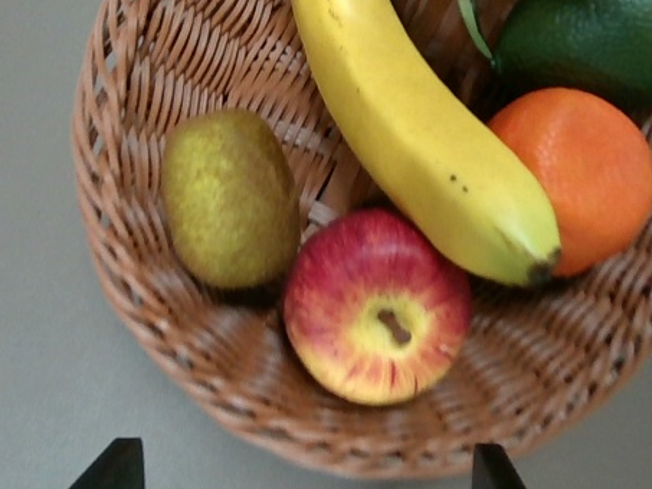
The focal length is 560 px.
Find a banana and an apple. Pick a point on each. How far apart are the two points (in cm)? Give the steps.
Banana: pixel (444, 168), depth: about 17.7 cm
Apple: pixel (376, 305), depth: about 19.4 cm
Offset in the image plane: about 4.9 cm
Depth offset = 19.4 - 17.7 = 1.7 cm
Total distance = sqrt(offset in the image plane^2 + depth offset^2) = sqrt(4.9^2 + 1.7^2) = 5.2 cm
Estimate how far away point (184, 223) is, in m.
0.196
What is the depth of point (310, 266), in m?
0.193
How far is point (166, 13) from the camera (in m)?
0.208
